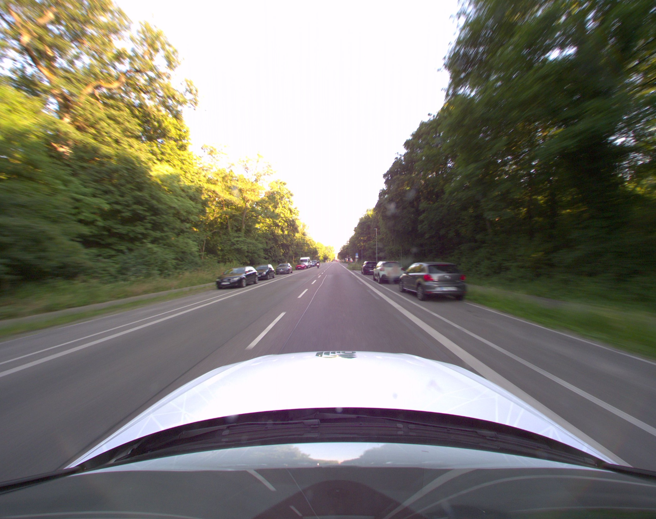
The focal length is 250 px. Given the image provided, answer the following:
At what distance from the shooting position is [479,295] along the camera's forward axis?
9.54 metres

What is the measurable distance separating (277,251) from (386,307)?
163 ft

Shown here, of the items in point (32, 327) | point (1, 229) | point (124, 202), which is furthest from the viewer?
point (124, 202)

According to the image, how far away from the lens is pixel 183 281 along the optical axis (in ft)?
62.6

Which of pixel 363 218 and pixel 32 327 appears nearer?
pixel 32 327

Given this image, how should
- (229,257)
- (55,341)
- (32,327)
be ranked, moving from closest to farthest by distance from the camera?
(55,341) → (32,327) → (229,257)

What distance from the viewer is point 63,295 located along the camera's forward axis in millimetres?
10904

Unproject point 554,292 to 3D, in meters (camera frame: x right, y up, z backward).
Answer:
(8.96, -1.37, -9.92)

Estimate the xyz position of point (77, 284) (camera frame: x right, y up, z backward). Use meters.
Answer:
(-12.48, -1.26, -12.02)

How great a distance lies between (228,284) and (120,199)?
9.75 m

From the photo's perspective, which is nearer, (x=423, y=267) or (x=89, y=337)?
(x=89, y=337)

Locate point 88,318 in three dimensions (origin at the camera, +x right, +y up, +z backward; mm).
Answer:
(-8520, -2070, -8583)

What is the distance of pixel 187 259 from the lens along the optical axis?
72.7ft

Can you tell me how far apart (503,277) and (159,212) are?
24653 mm

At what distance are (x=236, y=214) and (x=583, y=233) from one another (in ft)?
112

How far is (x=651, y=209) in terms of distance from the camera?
1238 cm

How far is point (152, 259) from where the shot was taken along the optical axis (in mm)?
18027

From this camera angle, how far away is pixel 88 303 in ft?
38.2

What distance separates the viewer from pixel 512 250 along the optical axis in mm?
14096

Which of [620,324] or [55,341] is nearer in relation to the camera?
[620,324]

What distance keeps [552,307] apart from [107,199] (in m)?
24.1

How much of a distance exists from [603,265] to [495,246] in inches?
234

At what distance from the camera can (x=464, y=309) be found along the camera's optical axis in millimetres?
7508
